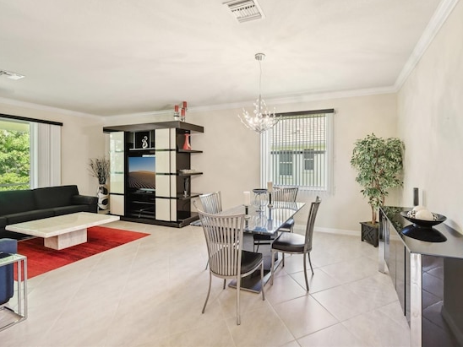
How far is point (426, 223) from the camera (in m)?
1.957
